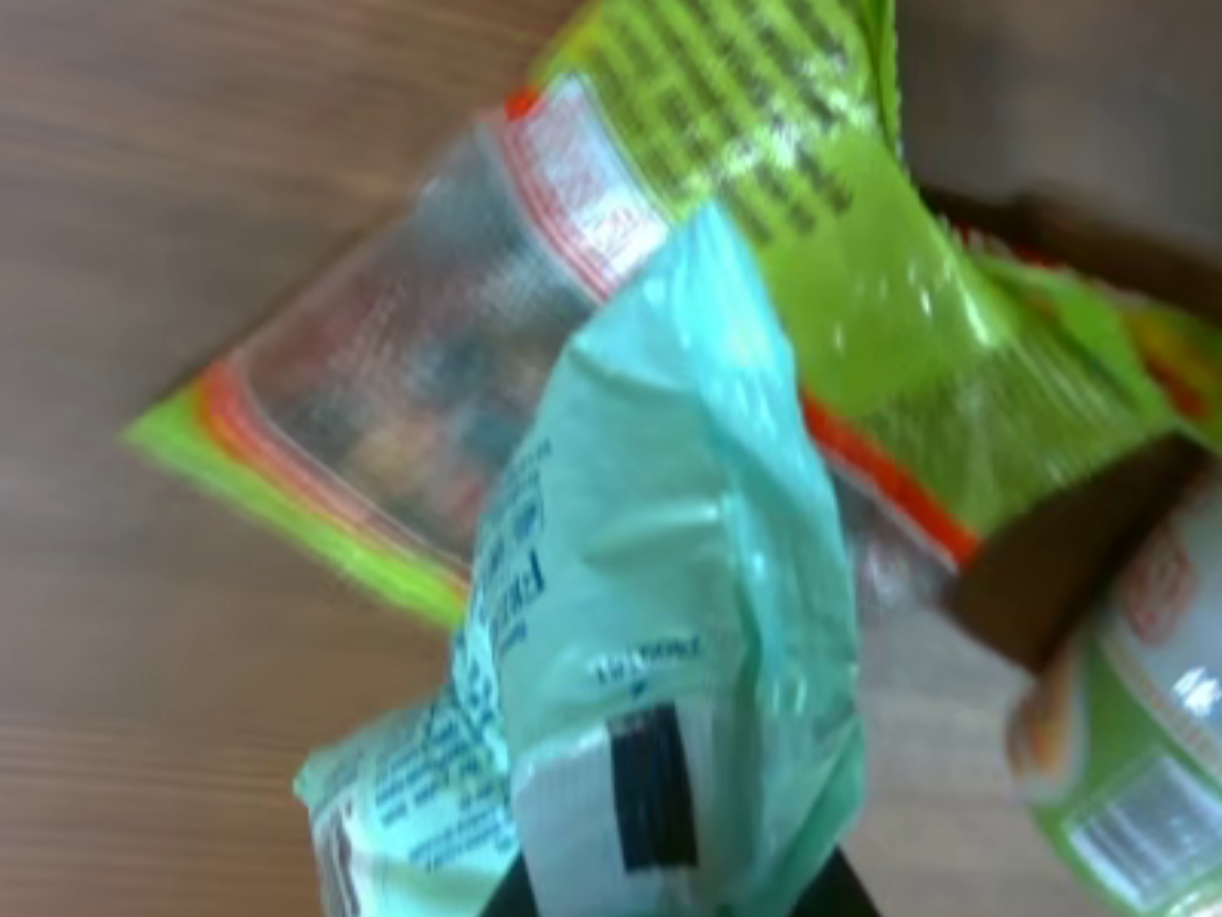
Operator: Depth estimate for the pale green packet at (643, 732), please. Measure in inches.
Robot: 2.7in
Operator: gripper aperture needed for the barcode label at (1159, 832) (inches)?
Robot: 0.9in
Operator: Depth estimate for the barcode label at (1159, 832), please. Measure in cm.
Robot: 19.6cm
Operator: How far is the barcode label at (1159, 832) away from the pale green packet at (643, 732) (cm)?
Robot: 16.9cm
